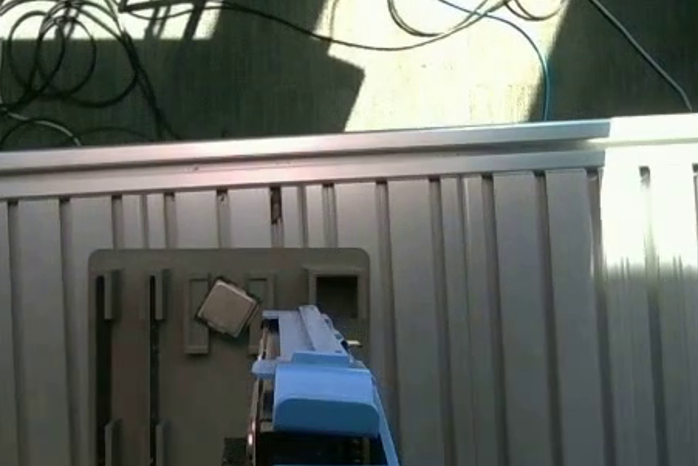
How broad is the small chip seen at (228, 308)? Around 1.4 in, I'd say.
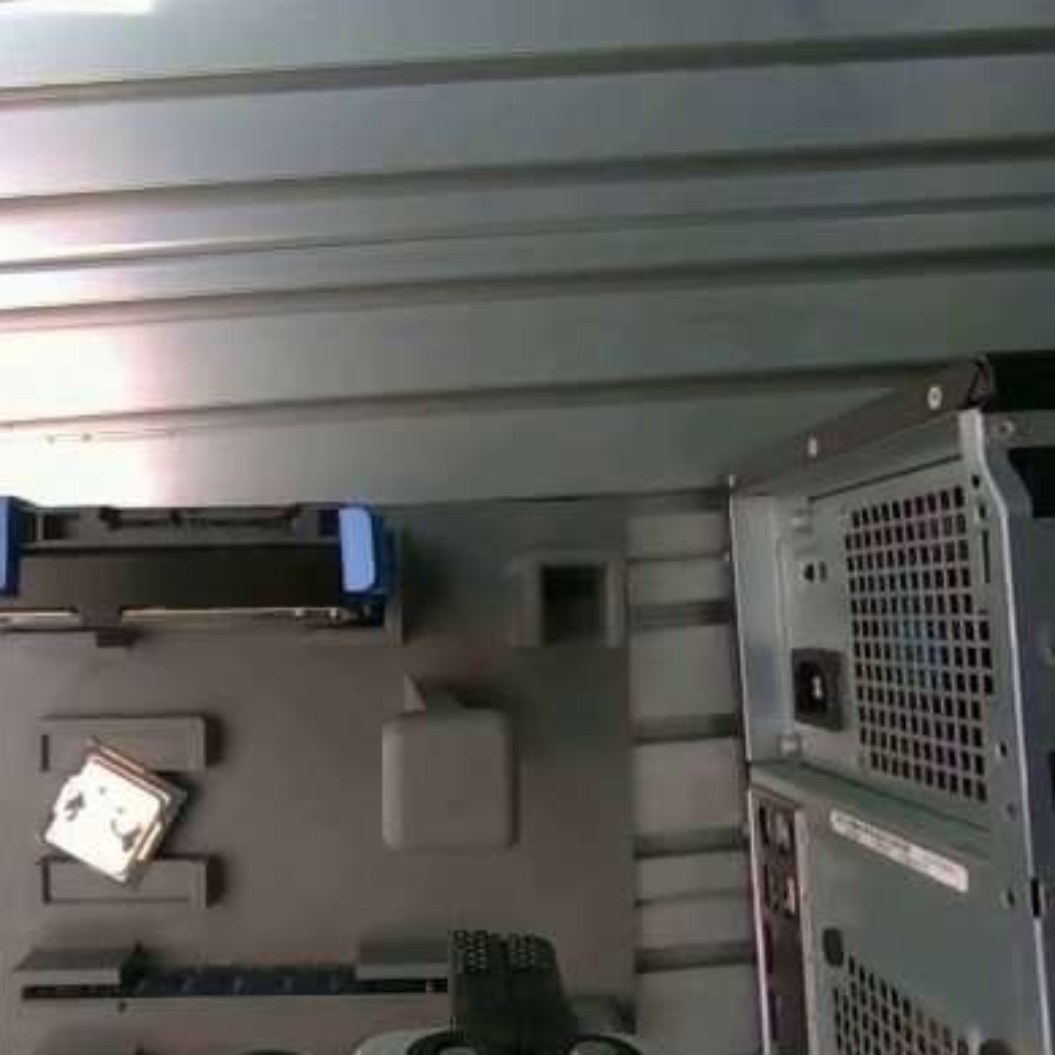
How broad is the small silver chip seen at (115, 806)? Around 1.4 in, I'd say.
